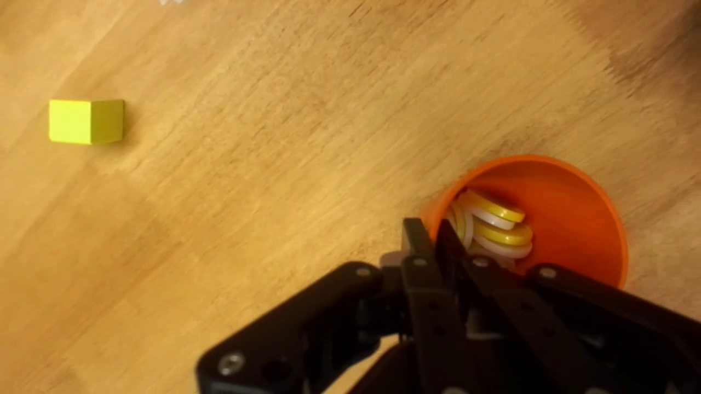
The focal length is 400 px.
Tell me the distance between the spot at [125, 118] and the cup located at [574, 218].
0.29 m

Work out how far the cup located at [574, 218] is from the camera's viewpoint.
0.19 m

Could you estimate how far the spot at [153, 372] is from the camera?
0.31 m

Please identify which of the spot at [36, 343] and the spot at [440, 156] is nearest the camera.
the spot at [440, 156]

Estimate the camera's range to the spot at [125, 118].
0.29 m

Is the spot at [320, 98] less than 0.4 m out from the lens? (yes/no)
yes

So how far away from us is the spot at [379, 63] in this picture?
0.24 m

